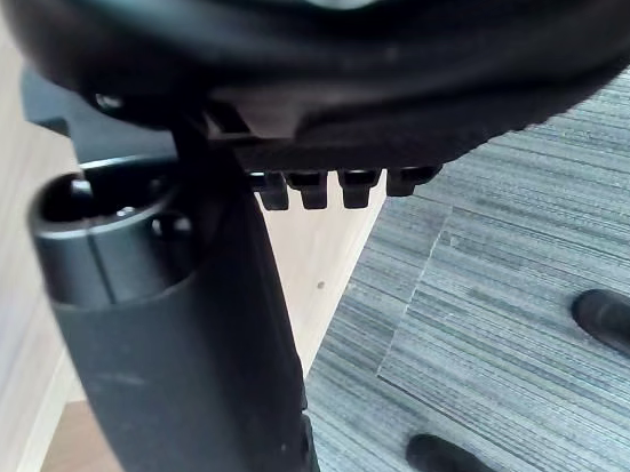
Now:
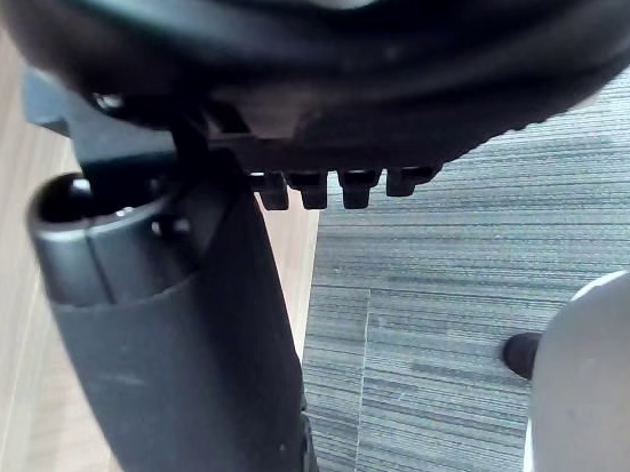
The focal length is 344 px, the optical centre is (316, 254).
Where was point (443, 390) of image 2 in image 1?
[494, 321]
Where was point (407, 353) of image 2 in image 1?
[469, 278]
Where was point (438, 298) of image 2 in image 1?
[524, 233]
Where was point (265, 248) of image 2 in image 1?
on the gripper
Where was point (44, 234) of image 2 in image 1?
on the gripper
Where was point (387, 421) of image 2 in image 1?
[425, 334]
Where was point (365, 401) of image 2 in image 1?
[409, 311]
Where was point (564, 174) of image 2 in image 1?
out of view
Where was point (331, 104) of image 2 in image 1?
on the gripper
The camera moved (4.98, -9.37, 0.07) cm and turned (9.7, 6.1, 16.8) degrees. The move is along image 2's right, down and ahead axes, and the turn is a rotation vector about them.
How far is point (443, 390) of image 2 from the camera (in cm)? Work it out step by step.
Match in image 1: (494, 321)
Lens distortion: small
Without the rotation = (494, 321) rotated by (-9.7, -6.1, -16.8) degrees = (475, 329)
Parallax in y = 329 - 390 = -61 px
Pixels from centre = 329 - 254 = 75 px
Depth = (focal length * move down - pixels from centre * move ahead) / parallax = (344 * (-9.37) - 75 * 0.07) / (-61) = (-3223.28 - 5.25) / (-61) = -3228.53 / (-61) = 52.9 cm
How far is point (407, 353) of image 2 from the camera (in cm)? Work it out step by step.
Match in image 1: (469, 278)
Lens distortion: small
Without the rotation = (469, 278) rotated by (-9.7, -6.1, -16.8) degrees = (438, 295)
Parallax in y = 295 - 353 = -58 px
Pixels from centre = 295 - 254 = 41 px
Depth = (focal length * move down - pixels from centre * move ahead) / parallax = (344 * (-9.37) - 41 * 0.07) / (-58) = (-3223.28 - 2.87) / (-58) = -3226.15 / (-58) = 55.6 cm
